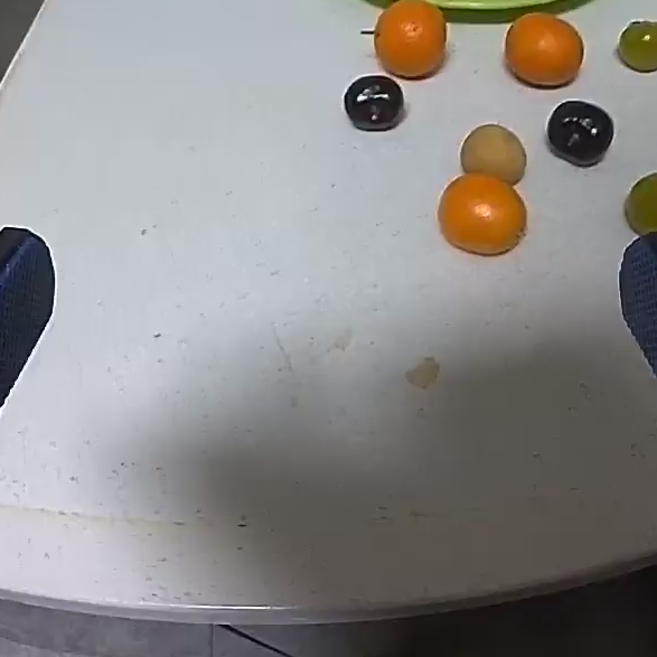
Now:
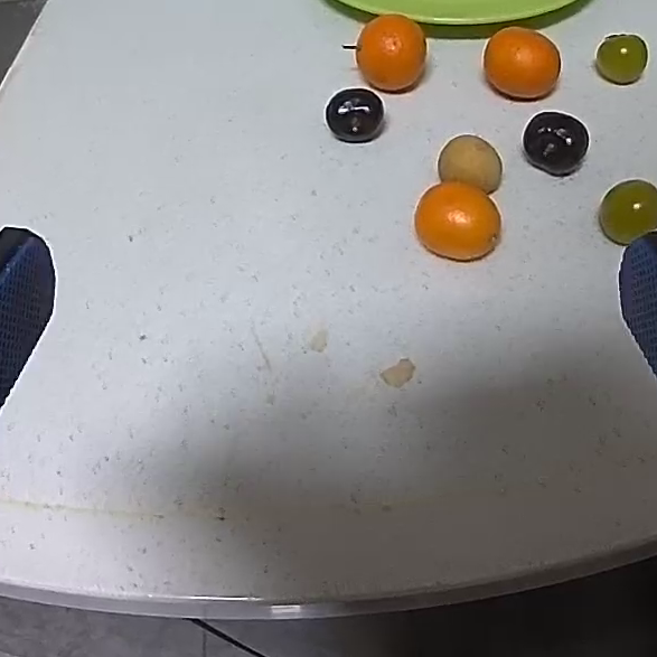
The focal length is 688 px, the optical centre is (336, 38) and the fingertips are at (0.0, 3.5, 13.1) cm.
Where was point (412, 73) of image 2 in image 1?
[432, 59]
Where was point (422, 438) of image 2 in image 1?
[449, 442]
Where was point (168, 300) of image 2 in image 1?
[185, 298]
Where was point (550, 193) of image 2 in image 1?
[575, 184]
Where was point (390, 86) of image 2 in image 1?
[409, 73]
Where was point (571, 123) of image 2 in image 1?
[595, 113]
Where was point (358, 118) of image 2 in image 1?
[378, 106]
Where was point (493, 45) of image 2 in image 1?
[514, 31]
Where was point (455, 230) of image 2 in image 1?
[480, 223]
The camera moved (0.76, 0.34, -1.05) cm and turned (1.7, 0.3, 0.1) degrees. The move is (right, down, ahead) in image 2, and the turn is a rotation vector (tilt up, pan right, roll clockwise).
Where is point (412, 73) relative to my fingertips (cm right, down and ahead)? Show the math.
In image 1: (432, 59)
Lens distortion: small
Corrected for the turn = (432, 59) rotated by (-1.7, -0.3, -0.1) degrees = (429, 79)
Parallax in x = 429 - 412 = 17 px
Pixels from centre = 429 - 336 = 93 px
Depth = (focal length × move right - pixels from centre × move ahead) / parallax = (688 × 0.76 - 93 × (-1.05)) / 17 = (522.88 - (-97.65)) / 17 = 620.53 / 17 = 36.5 cm
Right of the camera = (x - centre x) × depth / focal length = (412 - 336) × 36.5 / 688 = 4.0 cm
Down from the camera = (y - centre y) × depth / focal length = (73 - 38) × 36.5 / 688 = 1.9 cm
Offset = (right, down, depth) - fingertips = (4.0, 1.9, 36.5) - (0.0, 3.5, 13.1) = (4.0, -1.6, 23.4) cm
Would closing now pinch that exact spot? no
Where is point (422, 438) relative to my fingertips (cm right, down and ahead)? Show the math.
In image 1: (449, 442)
Lens distortion: too large to triangulate
Depth ≈ 20.4 cm
Right of the camera ≈ 2.9 cm
Down from the camera ≈ 13.6 cm
Offset = (right, down, depth) - fingertips = (2.9, 13.6, 20.4) - (0.0, 3.5, 13.1) = (2.9, 10.1, 7.3) cm
Would closing now pinch that exact spot? no
